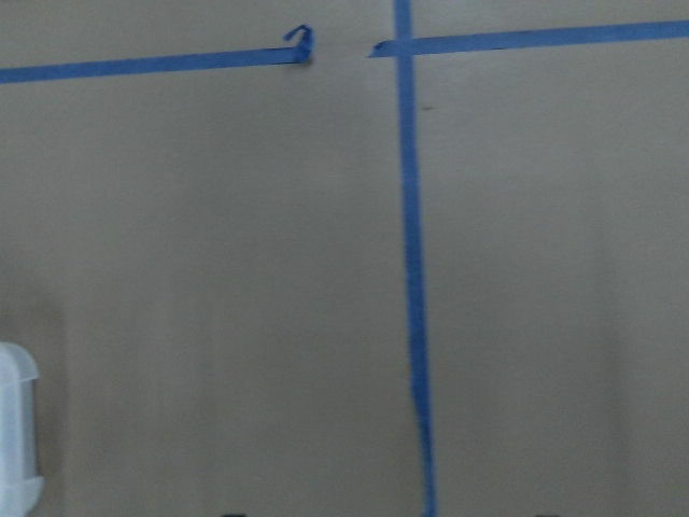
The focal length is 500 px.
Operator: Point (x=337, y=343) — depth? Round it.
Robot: 0.27 m
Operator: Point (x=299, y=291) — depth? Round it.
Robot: 0.27 m
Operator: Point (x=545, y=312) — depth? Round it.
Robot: 0.26 m
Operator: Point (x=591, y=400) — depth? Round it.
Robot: 0.25 m
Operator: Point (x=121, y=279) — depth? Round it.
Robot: 0.28 m
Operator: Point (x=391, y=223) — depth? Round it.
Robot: 0.27 m
